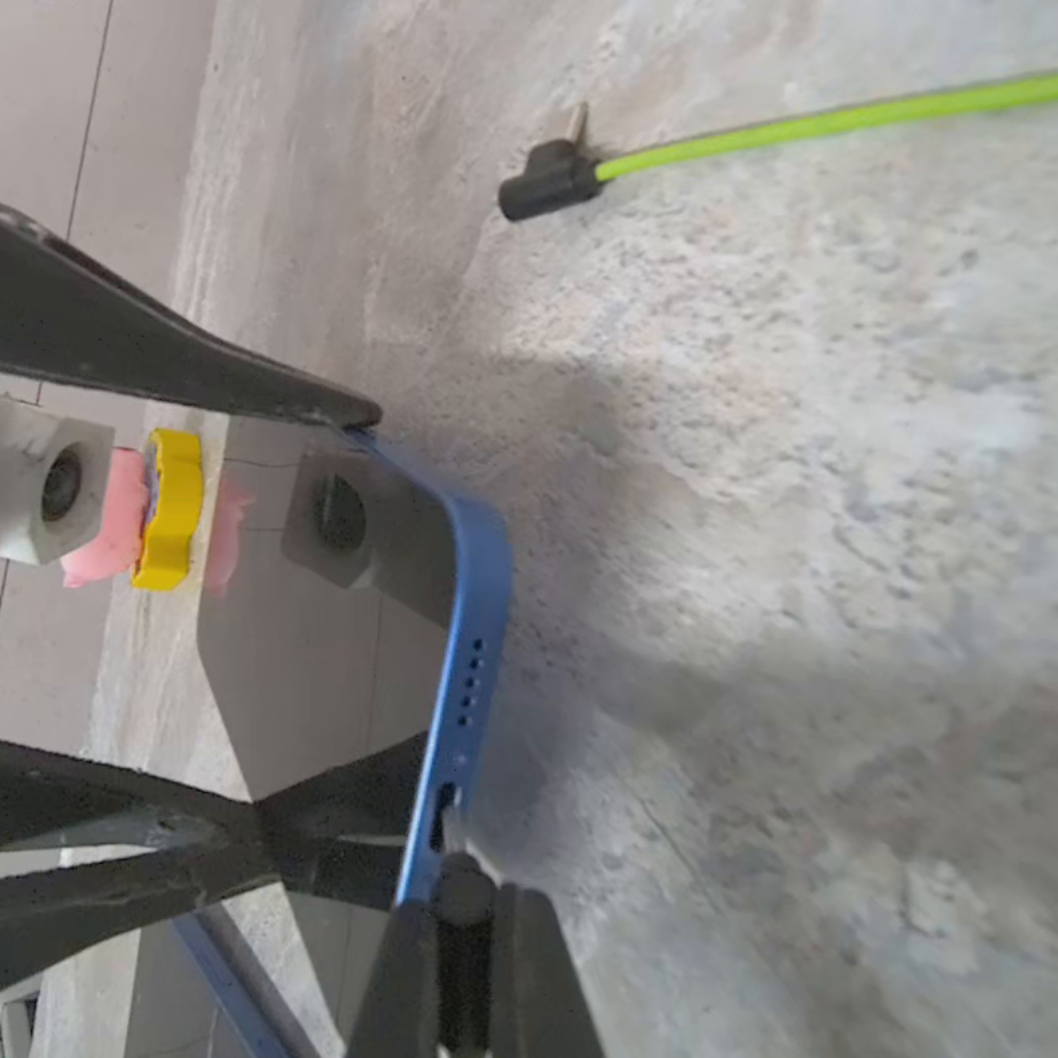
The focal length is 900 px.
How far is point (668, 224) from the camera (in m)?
0.137
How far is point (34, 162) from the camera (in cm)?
48.2
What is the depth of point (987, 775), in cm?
8.6
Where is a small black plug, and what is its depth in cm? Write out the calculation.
Location: (554, 179)
Edges: (498, 192), (597, 162)
Apparent span = √((597 - 498)² + (192 - 162)²) = 103 px
True span ≈ 1.8 cm
Distance = focal length × true span / apparent span = 900 × 1.8 / 103 = 15.7 cm
